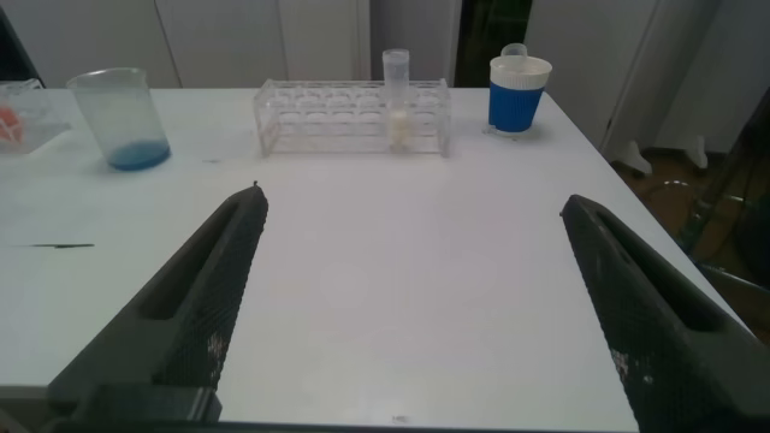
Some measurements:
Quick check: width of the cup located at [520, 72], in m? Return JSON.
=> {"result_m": 0.067}
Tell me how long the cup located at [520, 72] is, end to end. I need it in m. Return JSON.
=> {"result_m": 0.108}
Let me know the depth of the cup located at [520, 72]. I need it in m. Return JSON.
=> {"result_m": 0.502}
